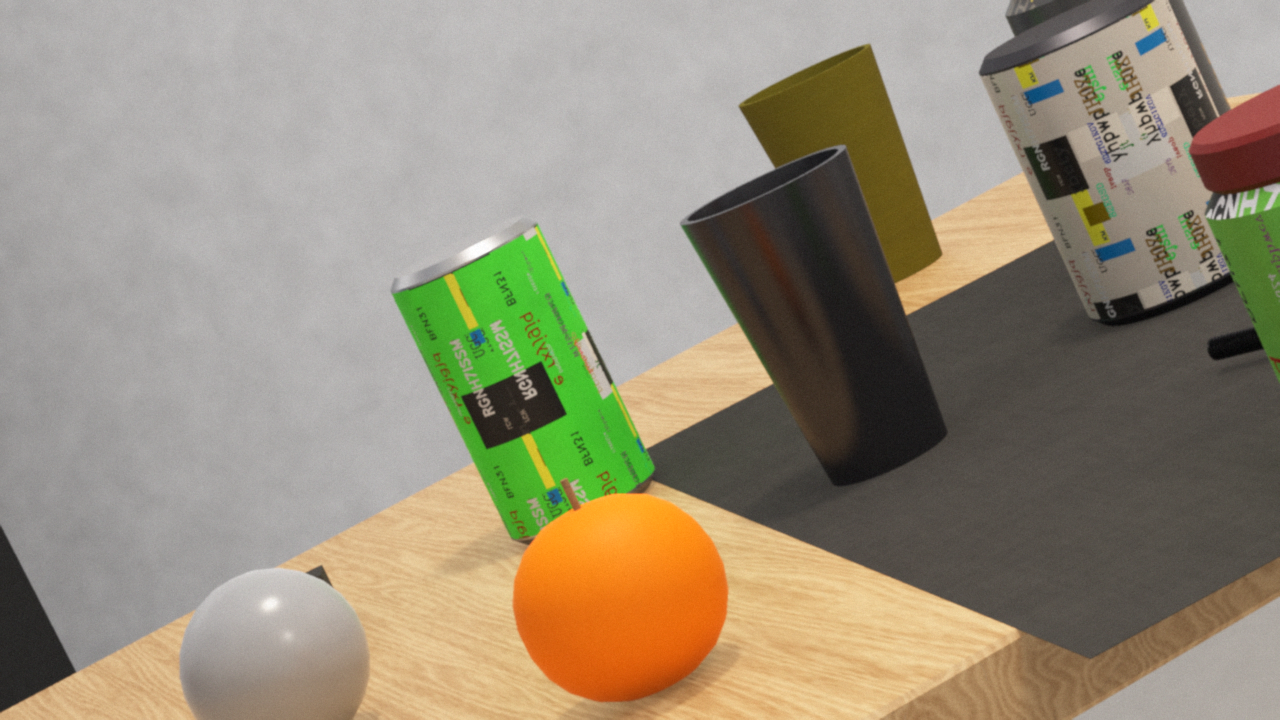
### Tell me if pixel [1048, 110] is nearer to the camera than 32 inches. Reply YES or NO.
NO.

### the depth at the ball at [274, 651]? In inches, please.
From the lens, the ball at [274, 651] is about 42 inches away.

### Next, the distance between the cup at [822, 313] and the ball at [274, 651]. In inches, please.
In the real scene, the cup at [822, 313] and the ball at [274, 651] are separated by 9 inches, point to point.

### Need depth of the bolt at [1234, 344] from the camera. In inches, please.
The z-distance from the camera to the bolt at [1234, 344] is 39 inches.

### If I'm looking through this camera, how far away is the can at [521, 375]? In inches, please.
The scene depth at the can at [521, 375] is 49 inches.

